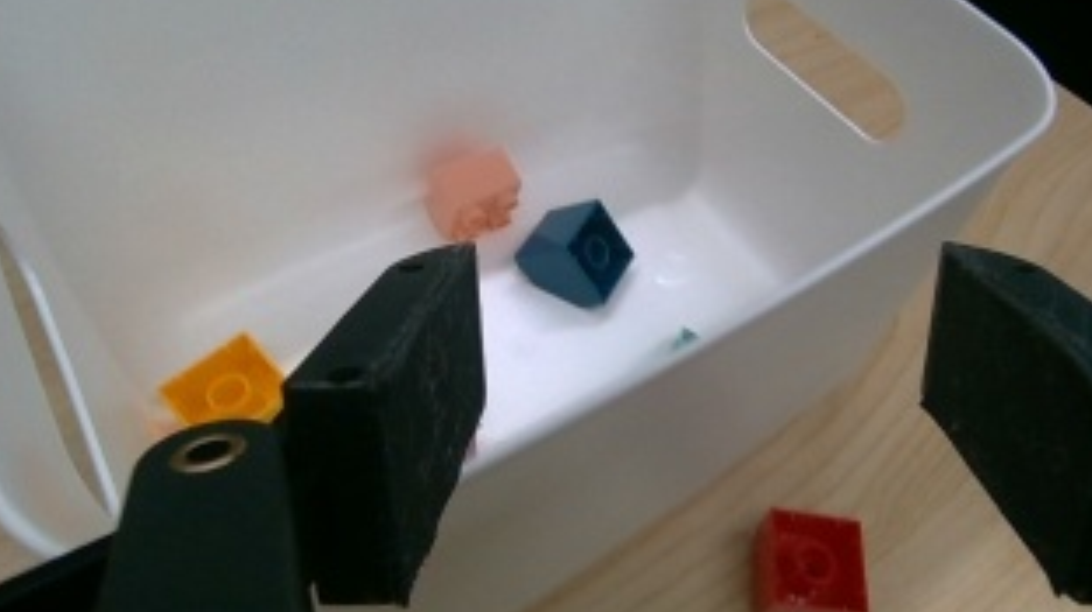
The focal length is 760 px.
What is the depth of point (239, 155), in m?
0.26
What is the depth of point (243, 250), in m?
0.28
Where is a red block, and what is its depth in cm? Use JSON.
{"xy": [810, 596], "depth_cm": 24.7}
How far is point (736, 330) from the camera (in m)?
0.14
